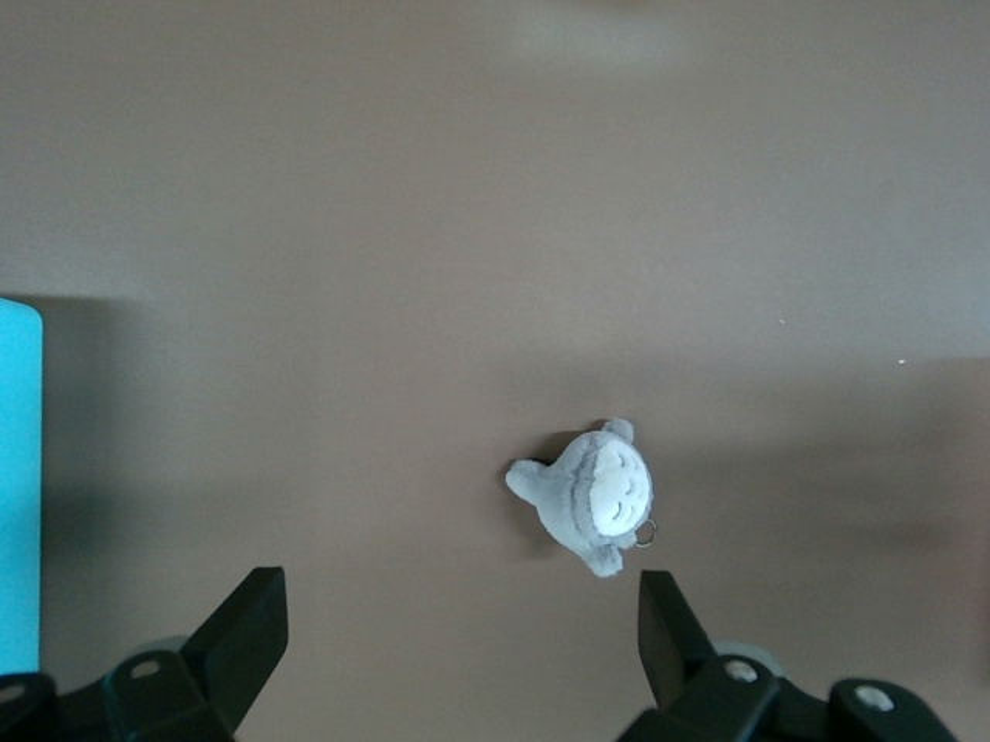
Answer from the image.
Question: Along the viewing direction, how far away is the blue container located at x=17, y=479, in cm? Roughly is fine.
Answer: Approximately 35 cm.

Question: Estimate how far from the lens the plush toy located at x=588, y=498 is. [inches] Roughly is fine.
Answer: Approximately 16 in.

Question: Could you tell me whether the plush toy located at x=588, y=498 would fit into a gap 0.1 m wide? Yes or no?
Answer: Yes.

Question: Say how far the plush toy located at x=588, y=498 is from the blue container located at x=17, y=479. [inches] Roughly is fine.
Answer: Approximately 14 in.

